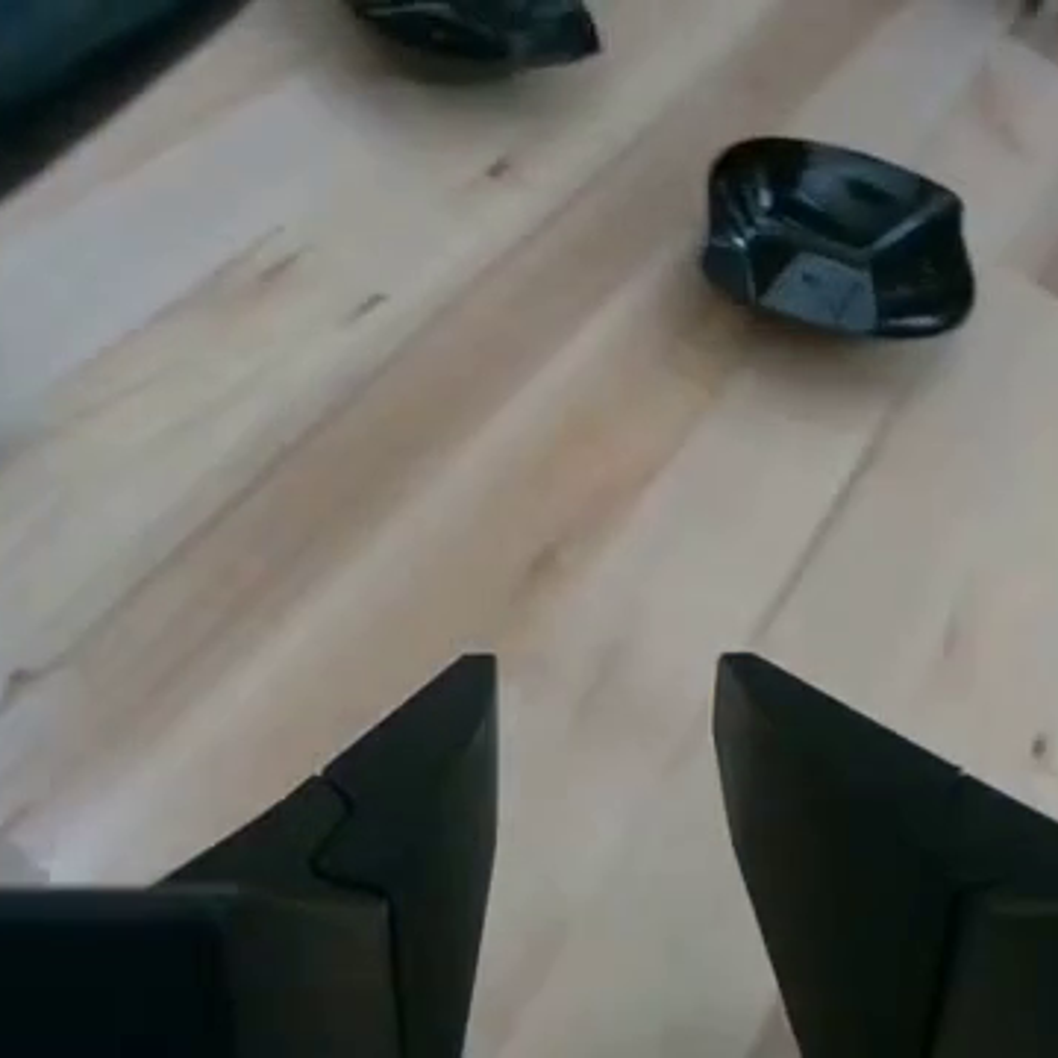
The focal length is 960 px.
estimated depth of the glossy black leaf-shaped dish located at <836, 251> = 29.6 cm
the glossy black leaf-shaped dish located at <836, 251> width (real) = 8.7 cm
